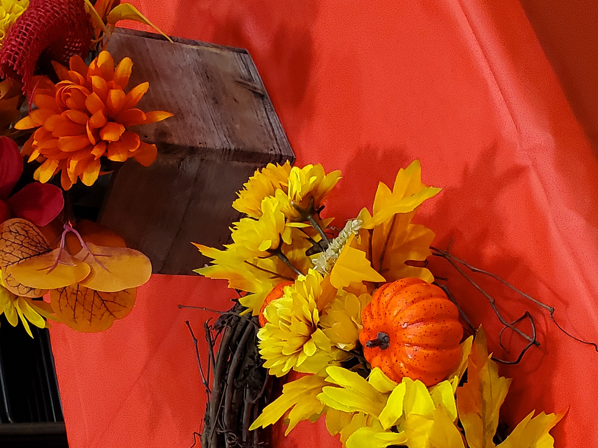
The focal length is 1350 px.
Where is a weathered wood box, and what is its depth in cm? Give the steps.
Position in the image: (189, 147)
Edge pixels: (167, 272), (209, 45)
Span in pixels = √((209 − 167)² + (272 − 45)²) = 231 px
Actual span ≈ 17.9 cm
Distance from the camera = focal length × actual span / span in pixels = 1350 × 17.9 / 231 = 104.6 cm
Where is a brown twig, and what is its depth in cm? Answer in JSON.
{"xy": [525, 316], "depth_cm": 84.2}
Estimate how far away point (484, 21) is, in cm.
88.6
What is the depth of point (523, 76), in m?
0.869
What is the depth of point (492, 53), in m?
0.880
